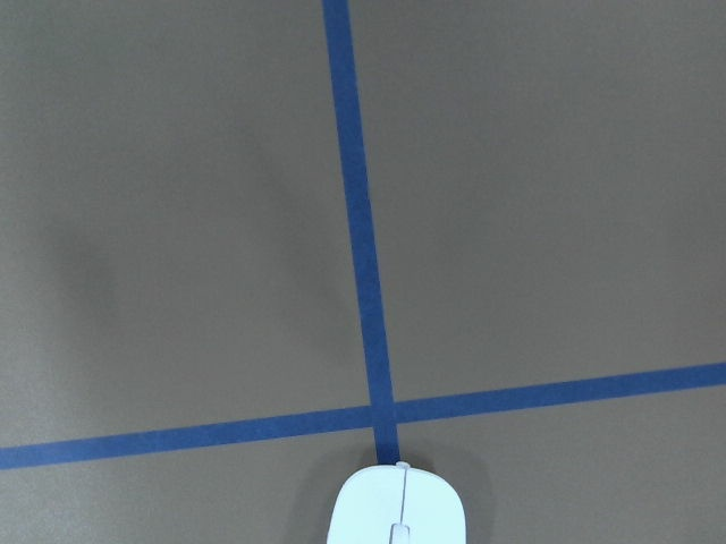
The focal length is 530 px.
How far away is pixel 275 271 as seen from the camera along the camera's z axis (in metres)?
0.222

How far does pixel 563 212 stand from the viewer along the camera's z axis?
219mm

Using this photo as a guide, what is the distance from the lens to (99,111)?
0.696ft

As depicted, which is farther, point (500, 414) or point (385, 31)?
point (500, 414)

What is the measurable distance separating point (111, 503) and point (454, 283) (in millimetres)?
178

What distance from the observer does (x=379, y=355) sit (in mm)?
226

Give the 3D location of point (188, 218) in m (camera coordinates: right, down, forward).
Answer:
(-0.072, -0.023, 0.218)

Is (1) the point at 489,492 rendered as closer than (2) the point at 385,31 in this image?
No

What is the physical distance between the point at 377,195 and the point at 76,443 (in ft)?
0.557

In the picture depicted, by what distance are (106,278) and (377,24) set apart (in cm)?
15.2

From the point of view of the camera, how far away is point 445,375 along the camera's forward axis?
8.99 inches

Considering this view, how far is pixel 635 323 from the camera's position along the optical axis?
0.740 ft

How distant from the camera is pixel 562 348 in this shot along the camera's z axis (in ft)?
0.745

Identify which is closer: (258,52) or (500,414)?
(258,52)

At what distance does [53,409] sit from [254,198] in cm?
12.8

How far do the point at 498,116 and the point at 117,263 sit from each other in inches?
6.65

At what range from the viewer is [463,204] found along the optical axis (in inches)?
8.59

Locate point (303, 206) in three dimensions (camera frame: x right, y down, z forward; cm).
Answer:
(-2.5, -2.8, 21.8)

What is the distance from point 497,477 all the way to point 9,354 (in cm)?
21.8

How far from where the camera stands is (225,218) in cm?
21.8

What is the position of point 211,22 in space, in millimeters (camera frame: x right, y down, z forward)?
(-60, -100, 207)
